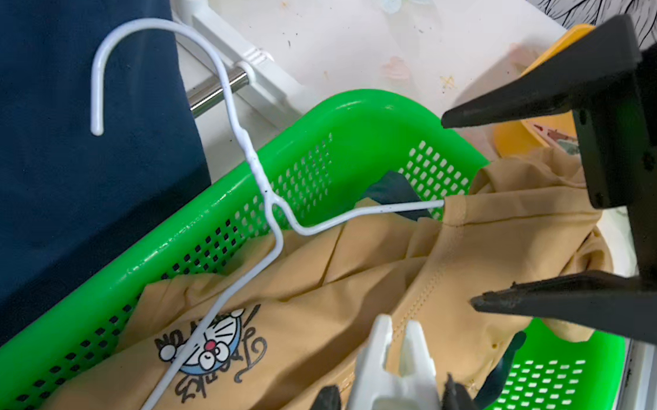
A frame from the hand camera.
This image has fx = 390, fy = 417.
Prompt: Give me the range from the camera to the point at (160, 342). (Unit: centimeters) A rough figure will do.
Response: 22

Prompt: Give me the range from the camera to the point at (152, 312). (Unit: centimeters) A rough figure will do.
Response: 24

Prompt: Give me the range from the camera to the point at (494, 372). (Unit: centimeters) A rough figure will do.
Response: 29

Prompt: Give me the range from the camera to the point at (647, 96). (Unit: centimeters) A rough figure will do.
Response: 14

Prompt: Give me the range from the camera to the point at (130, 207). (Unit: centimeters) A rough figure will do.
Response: 30

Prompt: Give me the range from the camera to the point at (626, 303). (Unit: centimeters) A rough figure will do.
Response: 13

